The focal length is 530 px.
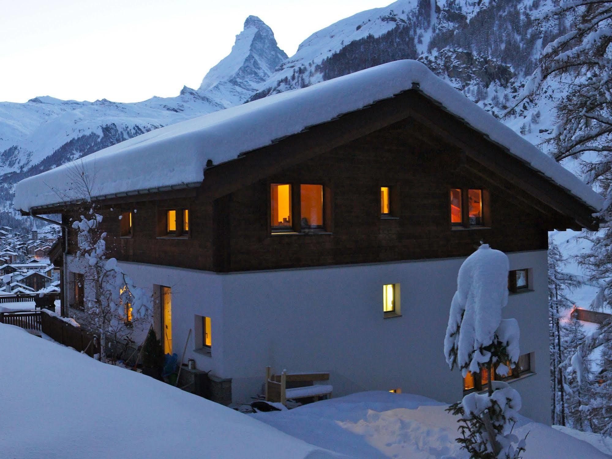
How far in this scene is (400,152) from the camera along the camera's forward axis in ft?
42.9

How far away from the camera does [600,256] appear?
1419 cm

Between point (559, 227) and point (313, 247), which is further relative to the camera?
point (559, 227)

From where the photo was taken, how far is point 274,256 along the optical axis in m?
11.1

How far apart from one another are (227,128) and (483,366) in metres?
5.67

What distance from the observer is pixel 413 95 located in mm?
11891

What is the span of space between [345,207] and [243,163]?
3203 millimetres

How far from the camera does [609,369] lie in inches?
589

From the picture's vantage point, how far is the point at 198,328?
452 inches

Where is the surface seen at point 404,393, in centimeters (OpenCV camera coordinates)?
(215, 358, 1146)

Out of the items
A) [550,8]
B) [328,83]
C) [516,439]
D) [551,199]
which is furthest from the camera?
[551,199]

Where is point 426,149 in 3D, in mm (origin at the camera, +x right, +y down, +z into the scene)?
(3073, -2038, 13492)

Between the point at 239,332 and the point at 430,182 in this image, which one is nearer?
the point at 239,332

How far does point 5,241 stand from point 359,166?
253 ft

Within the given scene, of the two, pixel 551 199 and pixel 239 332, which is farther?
pixel 551 199

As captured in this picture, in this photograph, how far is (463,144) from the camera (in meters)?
12.8

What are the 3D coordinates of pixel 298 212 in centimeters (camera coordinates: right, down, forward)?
(-16, -36, 1149)

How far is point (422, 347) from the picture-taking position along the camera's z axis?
1309 centimetres

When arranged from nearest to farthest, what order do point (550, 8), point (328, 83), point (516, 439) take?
point (516, 439) → point (550, 8) → point (328, 83)

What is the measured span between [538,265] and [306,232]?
8.65 meters

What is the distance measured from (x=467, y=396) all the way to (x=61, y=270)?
1758cm

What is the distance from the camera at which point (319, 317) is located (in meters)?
11.5

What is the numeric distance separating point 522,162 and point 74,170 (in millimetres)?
12041
